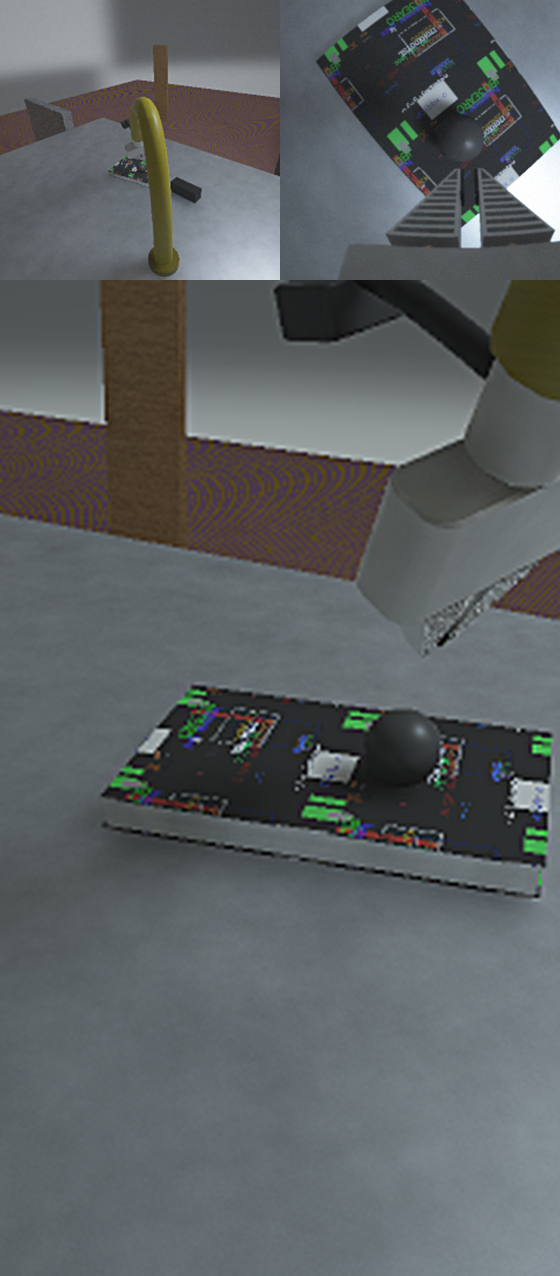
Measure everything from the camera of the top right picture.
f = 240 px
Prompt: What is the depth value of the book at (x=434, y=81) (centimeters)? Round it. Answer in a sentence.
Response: From the viewpoint of this photo, the book at (x=434, y=81) is 22 cm away.

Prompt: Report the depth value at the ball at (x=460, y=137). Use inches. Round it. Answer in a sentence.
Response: The depth of the ball at (x=460, y=137) is 7 in.

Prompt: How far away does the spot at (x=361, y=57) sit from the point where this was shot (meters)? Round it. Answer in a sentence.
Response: The spot at (x=361, y=57) sits 0.22 m from the camera.

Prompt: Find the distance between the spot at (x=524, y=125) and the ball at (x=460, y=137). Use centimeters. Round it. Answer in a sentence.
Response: The Euclidean distance from the spot at (x=524, y=125) to the ball at (x=460, y=137) measures 9 cm.

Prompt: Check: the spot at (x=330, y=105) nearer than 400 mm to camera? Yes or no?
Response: yes

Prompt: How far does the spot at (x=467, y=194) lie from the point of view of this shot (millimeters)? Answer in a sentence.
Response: Looking through the camera, the spot at (x=467, y=194) is about 237 mm away.

